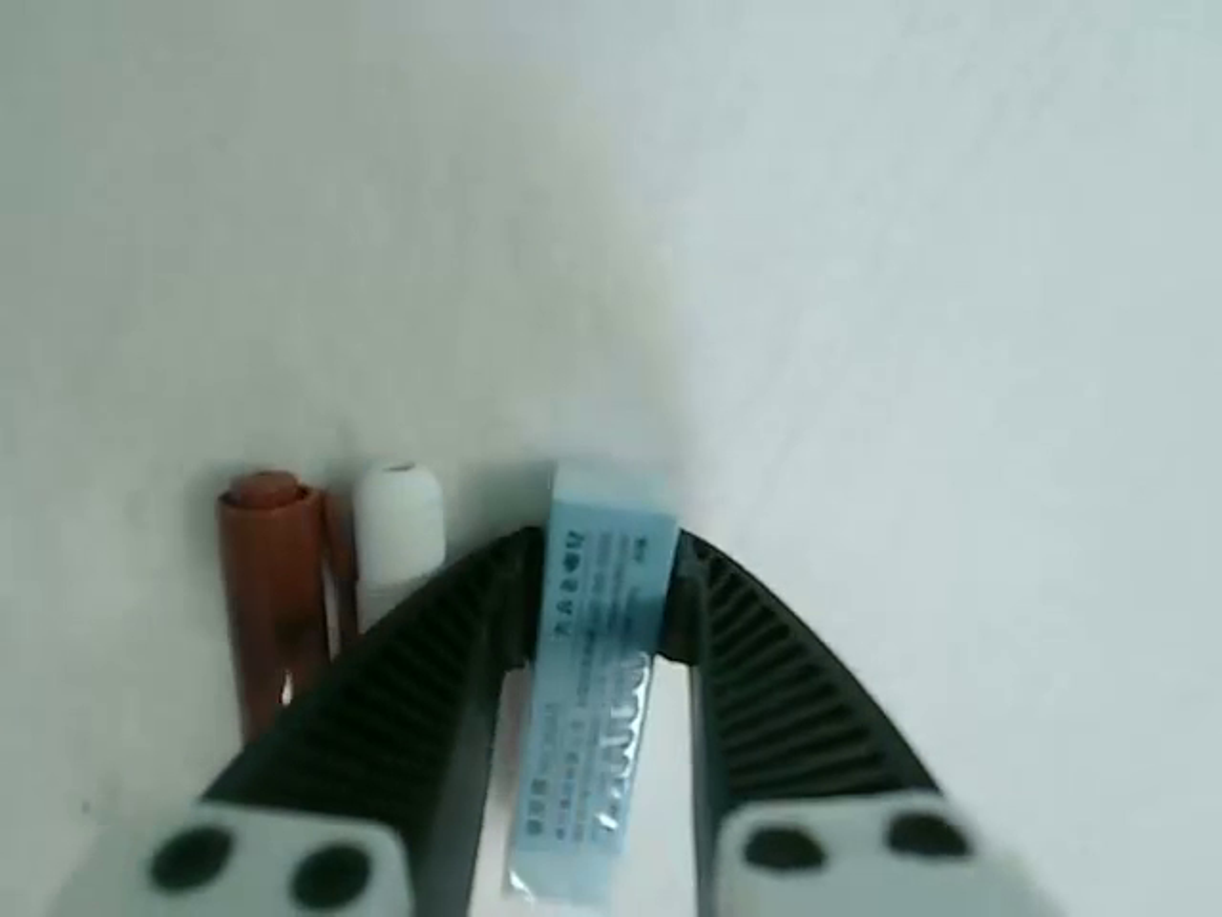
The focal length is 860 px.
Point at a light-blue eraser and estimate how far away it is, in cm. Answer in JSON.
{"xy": [608, 660], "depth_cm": 12.8}
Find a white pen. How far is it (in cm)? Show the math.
Pixel: (396, 526)
Opposite edges: (356, 548), (446, 544)
Span in pixels = √((446 − 356)² + (548 − 544)²) = 90 px
Physical span ≈ 1.4 cm
Distance from the camera = focal length × physical span ÷ span in pixels = 860 × 1.4 ÷ 90 = 13.4 cm
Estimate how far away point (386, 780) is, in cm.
8.8
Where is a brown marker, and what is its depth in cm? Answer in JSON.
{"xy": [268, 593], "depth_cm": 13.2}
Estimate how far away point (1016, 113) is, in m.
0.140
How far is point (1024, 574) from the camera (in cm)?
16.4
